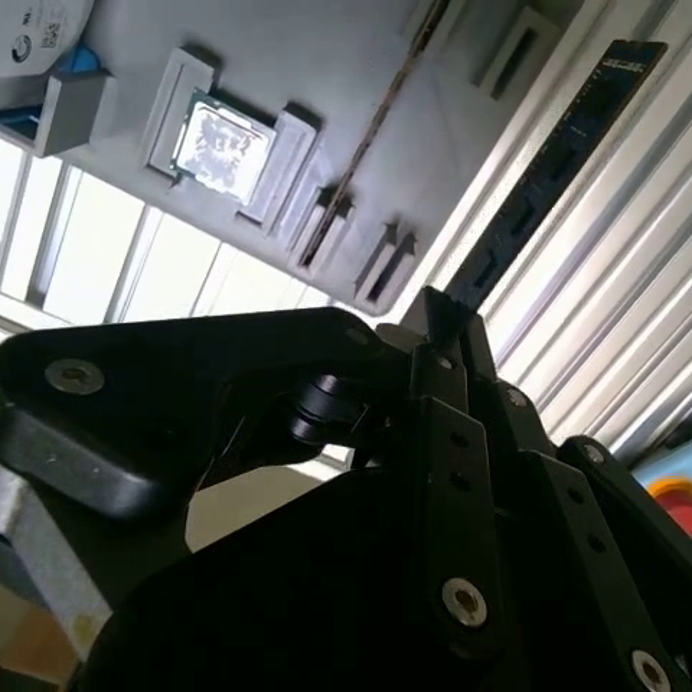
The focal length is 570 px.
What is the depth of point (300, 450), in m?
0.107
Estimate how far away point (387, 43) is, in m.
0.240
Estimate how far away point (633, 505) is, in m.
0.101
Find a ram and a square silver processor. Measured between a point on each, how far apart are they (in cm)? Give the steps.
Ram: at (555, 160), depth ≈ 13.2 cm
Square silver processor: at (225, 137), depth ≈ 24.6 cm
Gap across the image ≈ 12.6 cm
Depth gap = 24.6 − 13.2 = 11.4 cm
Distance = √(gap across the image² + depth gap²) = √(12.6² + 11.4²) = 17.0 cm
